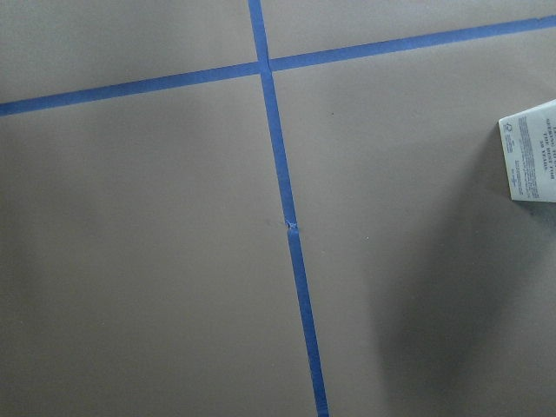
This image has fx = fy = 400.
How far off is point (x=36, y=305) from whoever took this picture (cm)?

33.4cm

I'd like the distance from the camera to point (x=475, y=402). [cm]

35.5cm

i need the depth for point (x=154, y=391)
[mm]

343mm

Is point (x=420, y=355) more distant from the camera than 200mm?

yes

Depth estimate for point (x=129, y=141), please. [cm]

32.9cm

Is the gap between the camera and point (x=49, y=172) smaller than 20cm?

no

